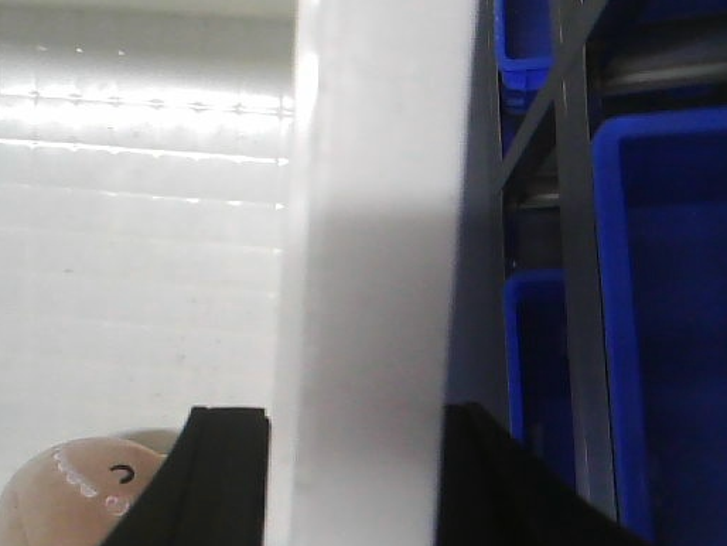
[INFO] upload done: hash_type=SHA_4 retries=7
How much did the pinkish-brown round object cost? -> I can't tell its price from the photo.
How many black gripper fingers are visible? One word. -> Two
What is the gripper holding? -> It appears to be holding a long, pale grey-white object that is blurry up close.
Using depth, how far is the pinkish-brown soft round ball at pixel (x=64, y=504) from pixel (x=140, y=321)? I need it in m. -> About 0.082 m.
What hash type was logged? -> SHA_4
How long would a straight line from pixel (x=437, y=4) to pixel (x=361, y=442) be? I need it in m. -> About 0.046 m.
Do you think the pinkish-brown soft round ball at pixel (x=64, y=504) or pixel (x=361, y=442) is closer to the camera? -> Pixel (x=361, y=442).
